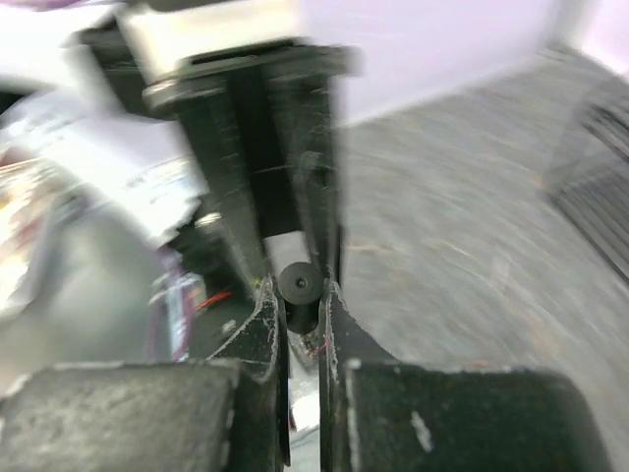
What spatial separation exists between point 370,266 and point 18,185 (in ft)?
2.151

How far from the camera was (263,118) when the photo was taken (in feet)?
0.508

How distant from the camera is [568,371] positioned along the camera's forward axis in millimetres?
419

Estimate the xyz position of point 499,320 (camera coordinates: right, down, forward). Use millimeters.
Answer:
(227, 101, 464)

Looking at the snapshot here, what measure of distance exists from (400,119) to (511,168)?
0.217 metres

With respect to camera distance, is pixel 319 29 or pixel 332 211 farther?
pixel 319 29

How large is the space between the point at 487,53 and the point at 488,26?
5.8 cm

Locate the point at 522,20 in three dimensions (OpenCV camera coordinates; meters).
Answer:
(0.403, -0.417, 0.731)

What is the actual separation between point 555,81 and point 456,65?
0.600 feet

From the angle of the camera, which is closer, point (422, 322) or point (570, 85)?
point (422, 322)

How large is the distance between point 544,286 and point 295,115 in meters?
0.463

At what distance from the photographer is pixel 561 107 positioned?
25.68 inches

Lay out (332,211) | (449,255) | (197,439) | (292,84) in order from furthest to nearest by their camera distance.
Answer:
(449,255)
(332,211)
(292,84)
(197,439)

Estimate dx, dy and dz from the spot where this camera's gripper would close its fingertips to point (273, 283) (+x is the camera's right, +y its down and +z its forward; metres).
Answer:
(-0.014, -0.002, 0.004)

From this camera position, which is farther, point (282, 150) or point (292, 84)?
point (282, 150)

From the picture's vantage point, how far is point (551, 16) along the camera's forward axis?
741 mm

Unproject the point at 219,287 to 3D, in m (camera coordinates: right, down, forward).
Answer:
(-0.131, 0.072, 0.542)

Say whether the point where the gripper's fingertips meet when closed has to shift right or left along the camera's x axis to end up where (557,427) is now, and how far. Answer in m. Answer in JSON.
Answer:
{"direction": "right", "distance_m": 0.022}

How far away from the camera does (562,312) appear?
456mm

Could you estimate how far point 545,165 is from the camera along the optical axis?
58.6 centimetres

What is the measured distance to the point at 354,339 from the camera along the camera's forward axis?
0.090 metres

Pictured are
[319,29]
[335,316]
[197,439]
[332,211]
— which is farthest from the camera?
[319,29]

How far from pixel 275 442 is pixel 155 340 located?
1.727ft

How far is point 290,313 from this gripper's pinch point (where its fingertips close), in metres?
0.039

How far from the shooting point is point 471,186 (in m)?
0.590

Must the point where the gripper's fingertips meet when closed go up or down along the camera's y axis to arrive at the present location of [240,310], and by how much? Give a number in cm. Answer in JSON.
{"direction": "down", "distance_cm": 8.0}

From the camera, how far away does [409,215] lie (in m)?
0.580
